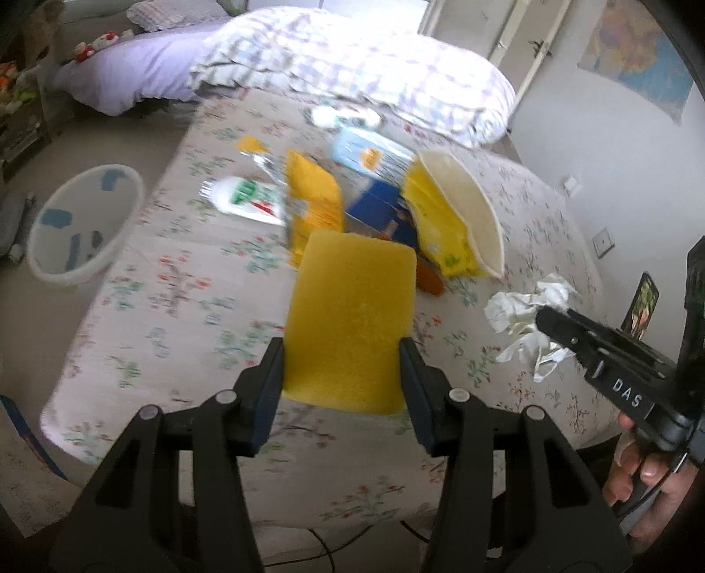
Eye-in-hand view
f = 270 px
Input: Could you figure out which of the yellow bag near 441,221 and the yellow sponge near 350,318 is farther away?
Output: yellow bag
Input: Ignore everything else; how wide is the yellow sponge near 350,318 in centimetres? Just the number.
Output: 5.5
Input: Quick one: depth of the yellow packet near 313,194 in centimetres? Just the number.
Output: 23.0
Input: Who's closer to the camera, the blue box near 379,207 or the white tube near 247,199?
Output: white tube
